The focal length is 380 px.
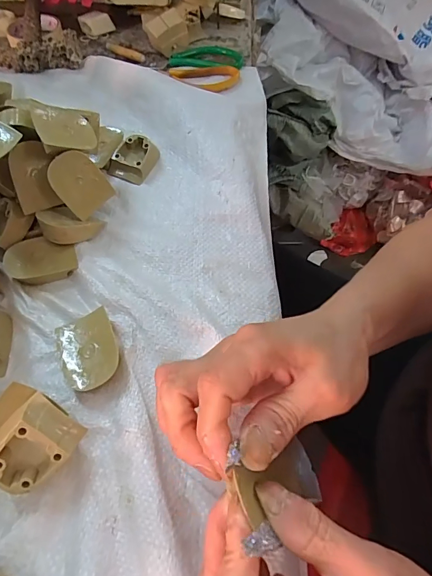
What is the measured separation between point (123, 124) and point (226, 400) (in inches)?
14.85

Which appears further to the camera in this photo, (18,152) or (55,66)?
(55,66)

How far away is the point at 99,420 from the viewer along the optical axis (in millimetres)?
263

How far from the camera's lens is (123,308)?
0.984 feet

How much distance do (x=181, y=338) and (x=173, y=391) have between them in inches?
3.96

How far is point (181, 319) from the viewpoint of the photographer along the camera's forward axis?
0.30 meters

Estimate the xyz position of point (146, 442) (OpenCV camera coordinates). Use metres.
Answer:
(-0.044, 0.094, 0.249)

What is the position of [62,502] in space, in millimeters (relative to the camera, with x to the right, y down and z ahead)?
(-95, 129, 244)

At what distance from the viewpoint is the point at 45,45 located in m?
0.47

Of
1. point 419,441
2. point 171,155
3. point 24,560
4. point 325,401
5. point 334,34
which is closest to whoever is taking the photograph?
point 325,401

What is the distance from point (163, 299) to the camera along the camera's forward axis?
1.013 ft

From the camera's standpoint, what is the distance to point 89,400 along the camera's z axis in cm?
26.8

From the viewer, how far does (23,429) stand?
22.2 cm

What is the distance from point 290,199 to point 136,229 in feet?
2.55

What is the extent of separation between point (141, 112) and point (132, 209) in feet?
0.48

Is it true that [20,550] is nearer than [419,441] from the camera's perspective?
Yes

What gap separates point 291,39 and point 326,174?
367mm

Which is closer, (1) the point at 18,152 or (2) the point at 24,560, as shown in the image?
(2) the point at 24,560

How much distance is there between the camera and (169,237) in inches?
13.63

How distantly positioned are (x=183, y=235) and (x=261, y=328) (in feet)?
0.57

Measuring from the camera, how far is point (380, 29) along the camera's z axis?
941mm

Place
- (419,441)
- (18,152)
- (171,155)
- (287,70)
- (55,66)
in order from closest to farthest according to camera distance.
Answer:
(18,152) < (419,441) < (171,155) < (55,66) < (287,70)

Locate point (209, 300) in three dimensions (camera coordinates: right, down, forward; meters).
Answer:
(-0.007, 0.008, 0.316)
